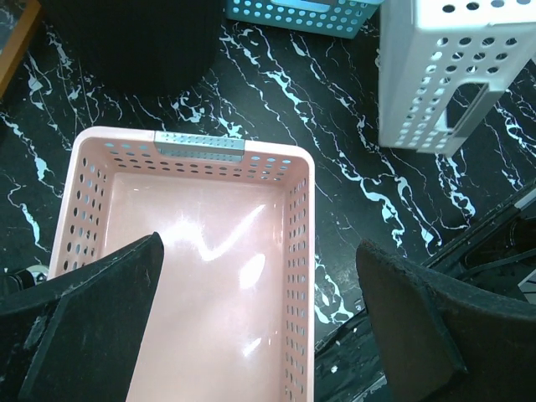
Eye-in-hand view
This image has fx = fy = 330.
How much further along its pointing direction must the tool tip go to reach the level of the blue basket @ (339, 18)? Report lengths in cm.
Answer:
39.5 centimeters
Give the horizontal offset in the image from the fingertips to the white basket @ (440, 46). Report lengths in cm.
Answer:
right 13.9 centimeters
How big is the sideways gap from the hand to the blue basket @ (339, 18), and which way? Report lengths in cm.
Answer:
right 10.4 centimeters
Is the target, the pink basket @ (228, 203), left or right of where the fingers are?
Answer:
left
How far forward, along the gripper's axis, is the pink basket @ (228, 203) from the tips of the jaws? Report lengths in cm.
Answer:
15.5 centimeters
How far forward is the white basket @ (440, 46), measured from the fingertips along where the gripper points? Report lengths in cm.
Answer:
17.6 centimeters
